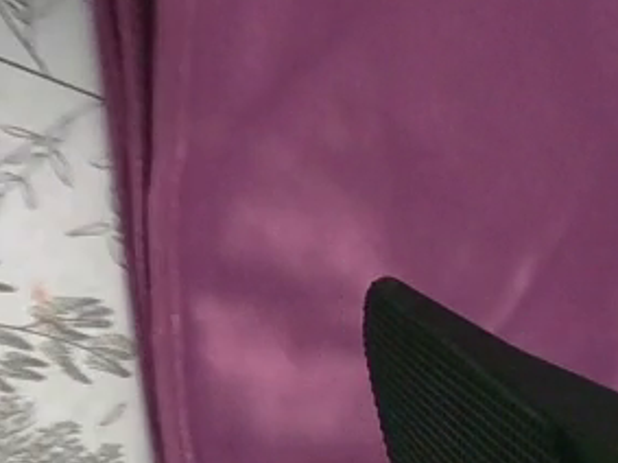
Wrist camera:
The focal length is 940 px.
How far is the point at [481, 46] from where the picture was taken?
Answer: 23.2 centimetres
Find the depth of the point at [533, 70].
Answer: 24.8 centimetres
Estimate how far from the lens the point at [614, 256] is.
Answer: 31.1 centimetres
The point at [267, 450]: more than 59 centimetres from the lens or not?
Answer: No
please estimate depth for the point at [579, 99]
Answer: 26.3 centimetres
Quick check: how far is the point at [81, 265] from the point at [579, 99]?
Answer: 14.3 centimetres
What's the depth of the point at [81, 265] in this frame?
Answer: 19.3 centimetres
